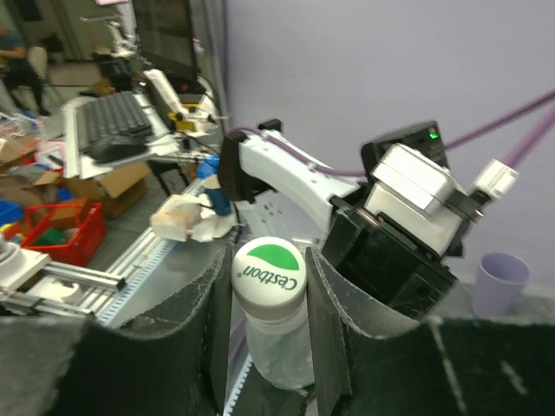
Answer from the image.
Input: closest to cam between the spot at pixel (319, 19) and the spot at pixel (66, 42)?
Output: the spot at pixel (319, 19)
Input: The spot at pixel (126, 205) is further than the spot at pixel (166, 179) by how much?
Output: 27.2 inches
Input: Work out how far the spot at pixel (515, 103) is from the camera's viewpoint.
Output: 23.7 inches
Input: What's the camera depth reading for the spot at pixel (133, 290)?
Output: 32.8 inches
